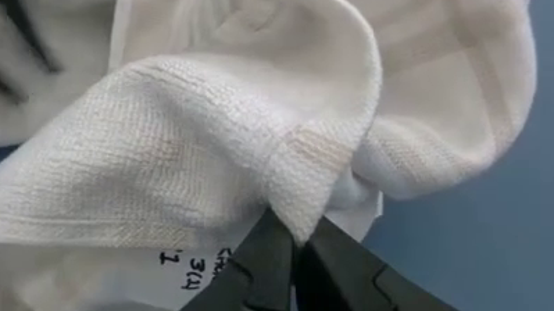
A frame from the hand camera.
Guess how far the towel at (296, 190) is from the lens.
(A) 5 cm (B) 10 cm (C) 19 cm
(B) 10 cm
What's the distance between the spot at (271, 295) and the towel at (296, 190)?
(A) 2 cm (B) 3 cm
(B) 3 cm
Taking depth into account, what's the distance between the spot at (285, 217) and the spot at (475, 270)?
(A) 20 cm (B) 15 cm
(B) 15 cm
Report the depth value at the spot at (475, 270).
(A) 50 cm (B) 21 cm (C) 13 cm (D) 32 cm
(B) 21 cm
